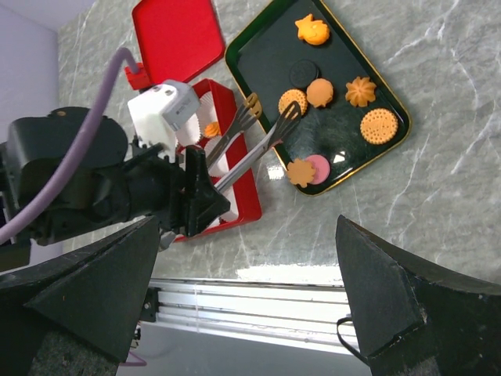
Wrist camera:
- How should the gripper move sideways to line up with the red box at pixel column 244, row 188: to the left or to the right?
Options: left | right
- left
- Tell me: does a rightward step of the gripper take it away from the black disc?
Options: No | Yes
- No
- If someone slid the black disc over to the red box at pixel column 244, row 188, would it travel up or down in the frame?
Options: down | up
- down
